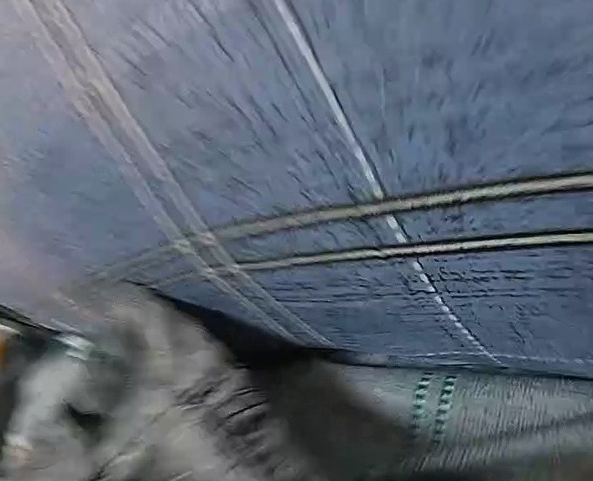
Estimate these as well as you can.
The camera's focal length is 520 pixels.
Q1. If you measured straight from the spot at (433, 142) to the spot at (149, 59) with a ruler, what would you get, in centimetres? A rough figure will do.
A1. 9

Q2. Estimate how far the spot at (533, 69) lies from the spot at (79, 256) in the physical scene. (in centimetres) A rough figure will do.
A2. 23

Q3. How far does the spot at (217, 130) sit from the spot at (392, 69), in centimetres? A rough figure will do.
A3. 6

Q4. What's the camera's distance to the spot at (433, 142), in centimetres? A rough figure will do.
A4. 13

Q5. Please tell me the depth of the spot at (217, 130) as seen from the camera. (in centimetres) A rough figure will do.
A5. 16

